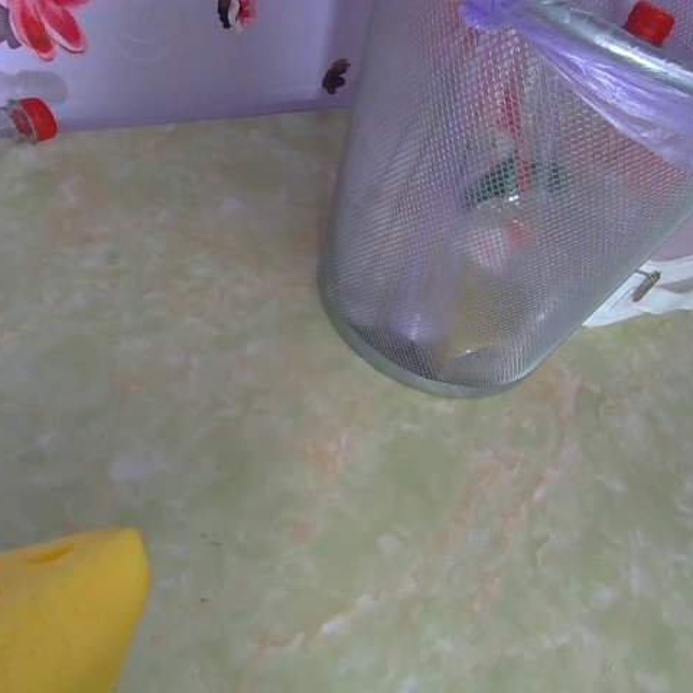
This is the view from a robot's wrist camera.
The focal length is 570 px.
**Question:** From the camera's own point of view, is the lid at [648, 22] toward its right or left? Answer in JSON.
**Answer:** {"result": "right"}

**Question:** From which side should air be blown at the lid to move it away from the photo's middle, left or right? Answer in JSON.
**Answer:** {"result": "left"}

